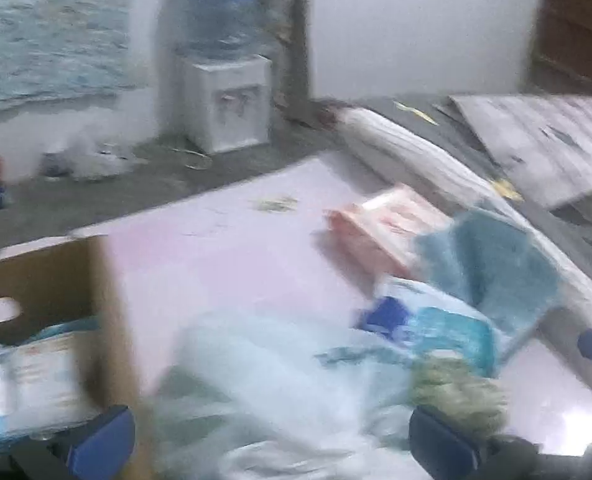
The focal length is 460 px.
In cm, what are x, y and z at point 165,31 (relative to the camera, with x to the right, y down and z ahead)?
(-47.7, -80.5, 160.0)

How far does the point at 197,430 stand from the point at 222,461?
0.033 meters

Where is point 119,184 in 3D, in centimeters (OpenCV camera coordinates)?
(-61.4, -20.8, 155.6)

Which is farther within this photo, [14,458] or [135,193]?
[135,193]

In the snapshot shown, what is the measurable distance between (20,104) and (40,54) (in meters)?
0.200

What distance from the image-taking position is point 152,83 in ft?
5.544

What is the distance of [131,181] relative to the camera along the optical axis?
157.0 cm

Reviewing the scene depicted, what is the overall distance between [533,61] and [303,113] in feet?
5.448

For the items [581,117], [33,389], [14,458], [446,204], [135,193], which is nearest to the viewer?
[14,458]

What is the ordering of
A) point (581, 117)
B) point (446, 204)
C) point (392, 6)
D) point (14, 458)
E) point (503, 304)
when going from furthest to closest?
point (392, 6) > point (581, 117) > point (446, 204) > point (503, 304) > point (14, 458)

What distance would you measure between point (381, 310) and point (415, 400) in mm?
129

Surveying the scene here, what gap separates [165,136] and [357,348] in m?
1.677

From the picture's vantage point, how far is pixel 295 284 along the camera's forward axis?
0.505 metres

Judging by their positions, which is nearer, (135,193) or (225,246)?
(225,246)

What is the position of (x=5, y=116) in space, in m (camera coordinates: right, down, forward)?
(-1.043, -0.487, 1.430)

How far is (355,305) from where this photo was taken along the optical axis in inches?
18.91

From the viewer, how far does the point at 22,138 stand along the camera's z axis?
1510 mm

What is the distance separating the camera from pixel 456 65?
227.4 centimetres

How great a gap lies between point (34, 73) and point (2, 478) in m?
1.713

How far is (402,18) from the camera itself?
196.5 centimetres

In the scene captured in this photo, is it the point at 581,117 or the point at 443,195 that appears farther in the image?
the point at 581,117

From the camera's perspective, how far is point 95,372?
341 mm

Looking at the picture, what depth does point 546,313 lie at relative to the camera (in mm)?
434
